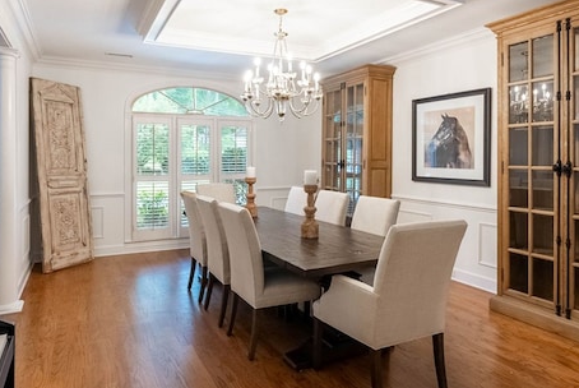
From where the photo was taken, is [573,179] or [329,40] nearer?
[573,179]

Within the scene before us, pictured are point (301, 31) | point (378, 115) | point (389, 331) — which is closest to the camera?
point (389, 331)

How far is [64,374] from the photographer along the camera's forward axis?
249 cm

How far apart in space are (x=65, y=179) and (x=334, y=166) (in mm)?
3403

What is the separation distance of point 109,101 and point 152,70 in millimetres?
714

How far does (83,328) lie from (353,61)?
419cm

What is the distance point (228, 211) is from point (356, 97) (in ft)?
10.6

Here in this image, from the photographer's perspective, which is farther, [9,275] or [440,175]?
[440,175]

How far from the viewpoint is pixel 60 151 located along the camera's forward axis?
5.04 meters

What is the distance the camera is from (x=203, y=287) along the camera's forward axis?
3.94 metres

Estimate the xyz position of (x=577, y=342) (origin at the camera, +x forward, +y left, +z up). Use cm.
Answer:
(316, -203, -105)

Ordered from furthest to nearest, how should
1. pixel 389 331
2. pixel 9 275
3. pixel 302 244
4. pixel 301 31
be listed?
1. pixel 301 31
2. pixel 9 275
3. pixel 302 244
4. pixel 389 331

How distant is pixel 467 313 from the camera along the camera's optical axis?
3718mm

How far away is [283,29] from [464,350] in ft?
10.8

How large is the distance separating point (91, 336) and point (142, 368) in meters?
0.70

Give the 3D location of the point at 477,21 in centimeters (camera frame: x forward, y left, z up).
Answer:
(401, -165, 152)

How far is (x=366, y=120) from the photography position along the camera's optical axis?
5.29m

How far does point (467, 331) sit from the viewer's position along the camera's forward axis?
3323 mm

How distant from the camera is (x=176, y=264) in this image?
5289mm

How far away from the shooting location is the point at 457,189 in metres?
4.60

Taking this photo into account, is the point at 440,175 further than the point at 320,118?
No

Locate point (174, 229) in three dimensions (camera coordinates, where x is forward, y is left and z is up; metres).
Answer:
(6.18, 1.66, -0.51)

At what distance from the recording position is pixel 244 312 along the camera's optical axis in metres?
3.71
